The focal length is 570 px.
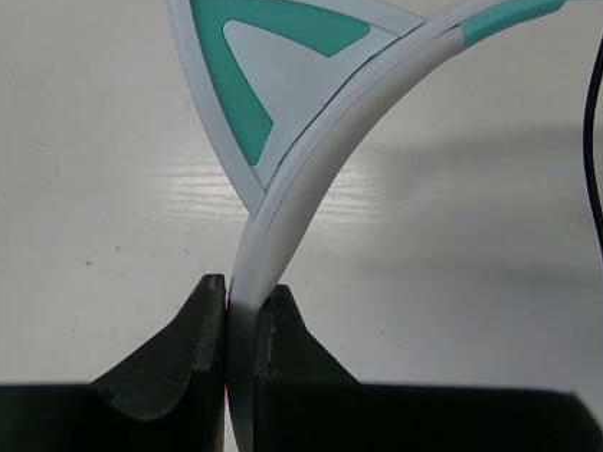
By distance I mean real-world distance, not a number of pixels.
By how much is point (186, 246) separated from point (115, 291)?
62mm

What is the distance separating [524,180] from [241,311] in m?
0.256

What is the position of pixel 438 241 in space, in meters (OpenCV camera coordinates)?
(0.081, 0.009, 0.344)

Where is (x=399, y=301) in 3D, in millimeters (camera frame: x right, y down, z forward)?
(59, 46, 349)

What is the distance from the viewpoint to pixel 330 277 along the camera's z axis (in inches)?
14.07

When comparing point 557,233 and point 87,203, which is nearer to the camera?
point 557,233

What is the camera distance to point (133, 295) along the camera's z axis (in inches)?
15.15

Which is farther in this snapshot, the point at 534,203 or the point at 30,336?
the point at 30,336

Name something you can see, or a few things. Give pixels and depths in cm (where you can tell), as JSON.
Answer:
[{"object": "thin black cable", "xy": [600, 225]}, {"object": "teal cat ear", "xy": [271, 72], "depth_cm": 11.8}]

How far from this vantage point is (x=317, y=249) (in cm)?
35.8

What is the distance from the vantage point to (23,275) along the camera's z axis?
15.83 inches

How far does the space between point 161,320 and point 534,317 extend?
0.235 m

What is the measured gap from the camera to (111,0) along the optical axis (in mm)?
384

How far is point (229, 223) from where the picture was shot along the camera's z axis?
0.370m

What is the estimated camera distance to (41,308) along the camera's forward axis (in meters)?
0.400

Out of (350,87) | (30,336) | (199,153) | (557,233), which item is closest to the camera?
(350,87)

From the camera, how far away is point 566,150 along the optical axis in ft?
1.076

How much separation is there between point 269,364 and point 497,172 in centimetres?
28.1
